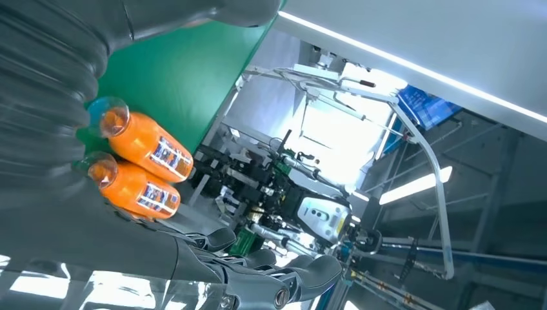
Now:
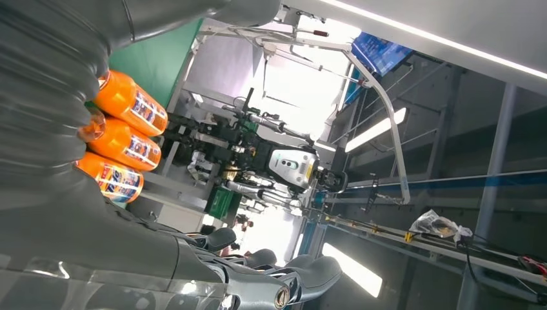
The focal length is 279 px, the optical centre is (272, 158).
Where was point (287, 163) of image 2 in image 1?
[317, 213]
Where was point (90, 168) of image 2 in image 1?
hidden
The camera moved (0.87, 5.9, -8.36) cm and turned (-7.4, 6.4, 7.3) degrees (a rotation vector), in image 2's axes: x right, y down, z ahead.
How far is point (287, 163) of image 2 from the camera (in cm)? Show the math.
Same point in image 1: (317, 213)
Lens distortion: small
Corrected for the turn = (317, 213) rotated by (7.4, -6.4, -7.3) degrees = (289, 172)
Parallax in y = 172 - 163 = 9 px, too small to triangulate
Depth by eye ≈ 175.9 cm
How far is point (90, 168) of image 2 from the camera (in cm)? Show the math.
Same point in image 1: hidden, so can't triangulate
Depth by eye ≈ 47.1 cm
